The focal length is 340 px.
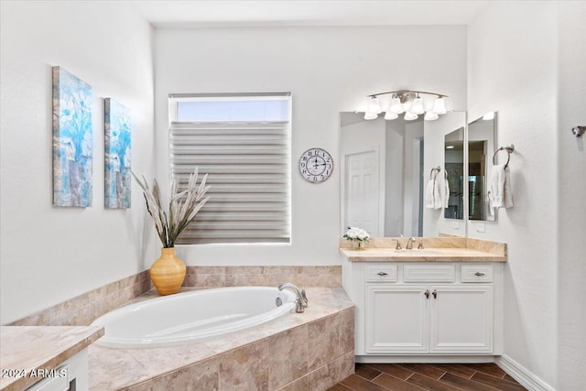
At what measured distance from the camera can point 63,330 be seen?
1.23 m

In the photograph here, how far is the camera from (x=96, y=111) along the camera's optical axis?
2275mm

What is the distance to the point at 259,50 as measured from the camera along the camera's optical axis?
3.21m

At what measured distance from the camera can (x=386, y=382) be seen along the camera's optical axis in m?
2.42

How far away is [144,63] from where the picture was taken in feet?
9.86

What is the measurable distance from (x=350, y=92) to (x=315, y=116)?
40 cm

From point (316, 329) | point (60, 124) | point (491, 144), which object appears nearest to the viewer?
point (60, 124)

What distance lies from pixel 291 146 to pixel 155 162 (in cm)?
129

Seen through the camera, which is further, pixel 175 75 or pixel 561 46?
pixel 175 75

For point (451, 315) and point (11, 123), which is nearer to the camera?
point (11, 123)

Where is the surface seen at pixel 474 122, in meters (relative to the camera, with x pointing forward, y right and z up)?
(3.04, 1.62, 0.65)

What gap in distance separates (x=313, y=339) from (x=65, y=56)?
7.53 feet

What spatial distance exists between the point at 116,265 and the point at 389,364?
2215mm

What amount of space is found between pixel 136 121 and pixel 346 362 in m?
2.53

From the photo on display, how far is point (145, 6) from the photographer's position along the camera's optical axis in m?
2.85

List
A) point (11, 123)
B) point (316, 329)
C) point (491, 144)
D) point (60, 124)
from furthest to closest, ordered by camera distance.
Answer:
point (491, 144), point (316, 329), point (60, 124), point (11, 123)

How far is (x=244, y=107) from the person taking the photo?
331 centimetres

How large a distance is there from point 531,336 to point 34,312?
117 inches

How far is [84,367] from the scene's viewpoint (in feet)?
3.83

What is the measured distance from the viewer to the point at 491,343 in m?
2.63

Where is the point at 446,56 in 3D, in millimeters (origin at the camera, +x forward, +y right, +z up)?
(3211, 1443, 1309)

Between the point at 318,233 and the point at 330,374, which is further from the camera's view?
the point at 318,233

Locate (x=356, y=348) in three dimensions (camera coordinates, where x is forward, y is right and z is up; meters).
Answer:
(2.64, 0.49, -1.18)
